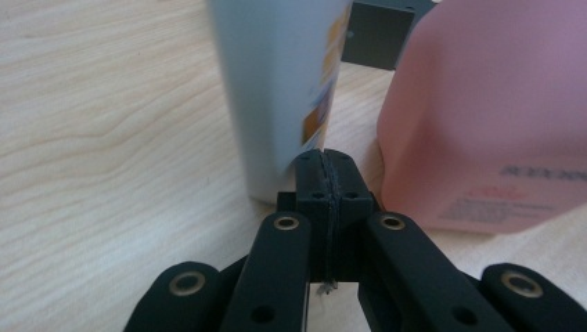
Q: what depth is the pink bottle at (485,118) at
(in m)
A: 0.084 meters.
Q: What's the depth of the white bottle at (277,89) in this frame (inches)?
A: 3.5 inches.
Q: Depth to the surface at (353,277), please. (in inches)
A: 3.3 inches.
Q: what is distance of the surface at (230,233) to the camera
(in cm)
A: 13.5 centimeters.
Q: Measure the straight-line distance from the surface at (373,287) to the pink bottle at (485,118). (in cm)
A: 5.7 centimeters.
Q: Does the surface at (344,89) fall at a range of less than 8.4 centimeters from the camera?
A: No.
